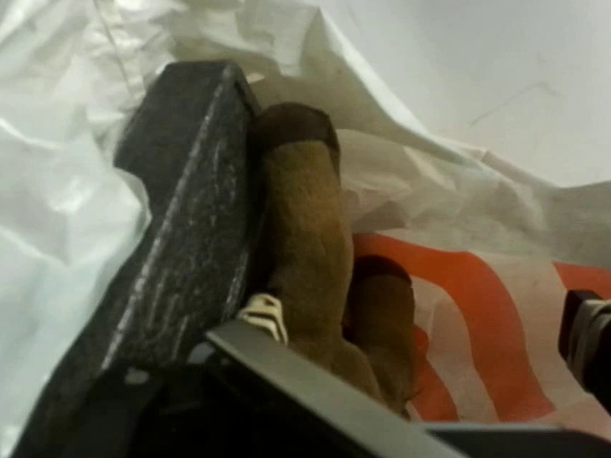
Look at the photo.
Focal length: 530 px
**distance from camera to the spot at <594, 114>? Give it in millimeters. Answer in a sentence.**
The distance between the lens and the spot at <594, 114> is 235mm.

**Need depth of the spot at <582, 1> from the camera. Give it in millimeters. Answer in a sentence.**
The spot at <582, 1> sits 217mm from the camera.

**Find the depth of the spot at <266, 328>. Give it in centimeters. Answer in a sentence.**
The z-distance from the camera to the spot at <266, 328> is 12.9cm.

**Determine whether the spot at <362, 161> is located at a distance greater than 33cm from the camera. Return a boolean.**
False

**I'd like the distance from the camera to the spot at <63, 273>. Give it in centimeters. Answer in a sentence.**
The distance from the camera to the spot at <63, 273> is 11.1cm.

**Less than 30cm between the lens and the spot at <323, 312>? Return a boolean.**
True

